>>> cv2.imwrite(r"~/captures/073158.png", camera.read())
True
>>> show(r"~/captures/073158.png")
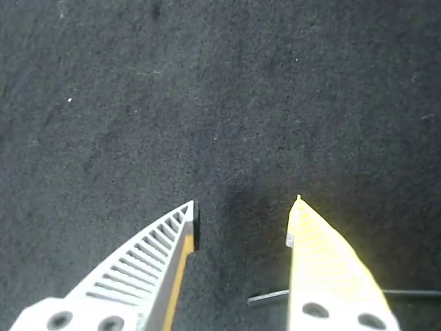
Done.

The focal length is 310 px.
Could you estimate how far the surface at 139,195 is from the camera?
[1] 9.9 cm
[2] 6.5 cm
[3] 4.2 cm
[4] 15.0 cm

4

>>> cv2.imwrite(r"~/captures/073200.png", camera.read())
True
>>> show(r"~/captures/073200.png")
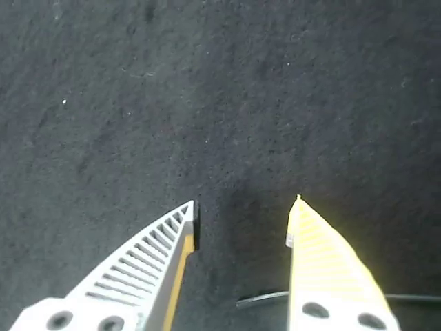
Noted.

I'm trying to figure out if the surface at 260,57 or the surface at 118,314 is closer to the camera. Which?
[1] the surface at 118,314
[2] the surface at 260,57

1

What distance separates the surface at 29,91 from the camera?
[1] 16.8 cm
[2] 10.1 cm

1

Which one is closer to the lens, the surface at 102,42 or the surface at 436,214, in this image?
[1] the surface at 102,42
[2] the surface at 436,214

2

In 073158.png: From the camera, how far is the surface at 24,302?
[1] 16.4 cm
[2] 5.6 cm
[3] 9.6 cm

1

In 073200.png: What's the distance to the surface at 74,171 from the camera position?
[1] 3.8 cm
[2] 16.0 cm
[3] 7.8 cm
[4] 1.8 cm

2

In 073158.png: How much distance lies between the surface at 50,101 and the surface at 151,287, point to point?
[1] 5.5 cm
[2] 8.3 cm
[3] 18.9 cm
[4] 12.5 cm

4

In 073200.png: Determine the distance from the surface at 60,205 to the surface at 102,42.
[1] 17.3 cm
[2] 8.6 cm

2

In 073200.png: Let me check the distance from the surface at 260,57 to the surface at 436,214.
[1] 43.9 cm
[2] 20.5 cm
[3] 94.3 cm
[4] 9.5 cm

4

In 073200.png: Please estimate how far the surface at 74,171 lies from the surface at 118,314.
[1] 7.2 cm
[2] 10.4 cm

2

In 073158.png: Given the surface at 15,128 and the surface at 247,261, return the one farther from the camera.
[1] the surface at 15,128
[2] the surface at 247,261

1

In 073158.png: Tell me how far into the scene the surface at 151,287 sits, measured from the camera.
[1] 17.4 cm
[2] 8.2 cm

2

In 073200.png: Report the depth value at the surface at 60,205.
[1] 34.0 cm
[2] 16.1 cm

2

